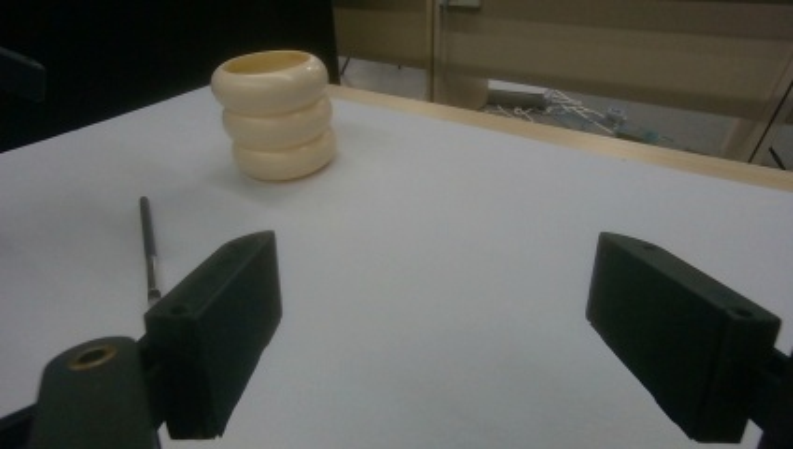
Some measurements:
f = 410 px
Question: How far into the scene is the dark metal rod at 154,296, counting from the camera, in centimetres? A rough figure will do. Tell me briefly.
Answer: From the viewpoint of this photo, the dark metal rod at 154,296 is 26 cm away.

